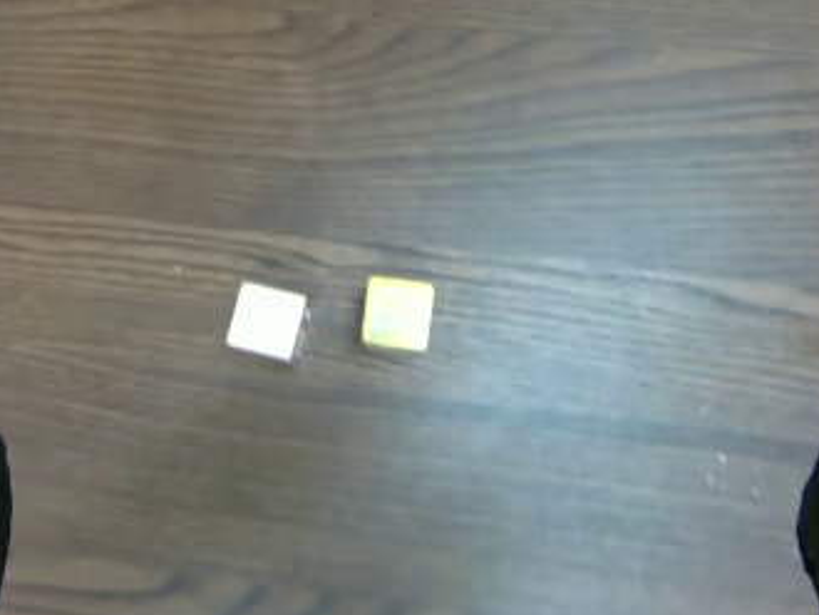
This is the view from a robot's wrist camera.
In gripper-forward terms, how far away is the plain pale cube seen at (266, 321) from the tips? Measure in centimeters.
around 23.3 cm
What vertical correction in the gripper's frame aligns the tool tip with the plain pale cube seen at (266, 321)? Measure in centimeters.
down 13.7 cm
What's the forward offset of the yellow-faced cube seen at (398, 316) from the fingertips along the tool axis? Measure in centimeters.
around 23.2 cm
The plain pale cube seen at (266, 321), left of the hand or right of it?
left
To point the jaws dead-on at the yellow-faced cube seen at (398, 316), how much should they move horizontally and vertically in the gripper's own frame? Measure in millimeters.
right 11 mm; down 134 mm
